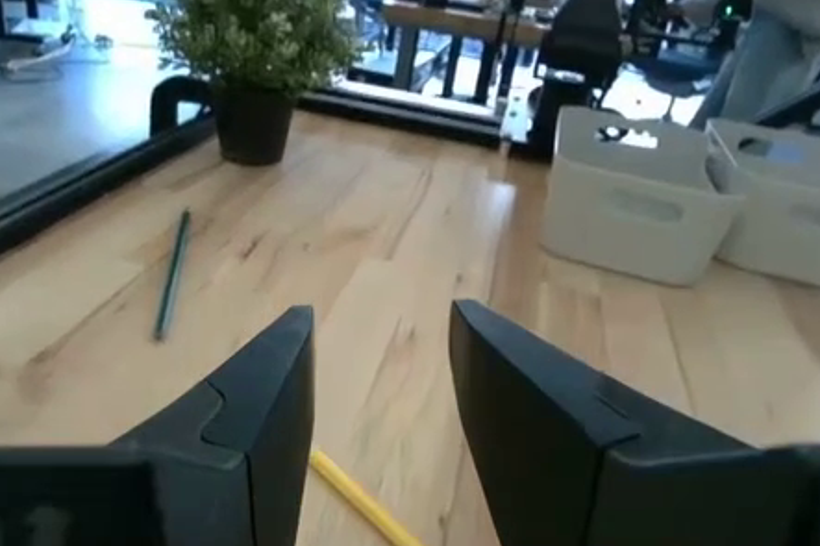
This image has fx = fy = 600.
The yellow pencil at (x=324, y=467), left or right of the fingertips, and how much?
left by 1.0 centimetres
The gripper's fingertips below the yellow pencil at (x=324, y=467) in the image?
no
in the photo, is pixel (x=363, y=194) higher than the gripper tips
yes
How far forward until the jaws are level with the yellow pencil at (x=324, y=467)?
about 12.9 centimetres
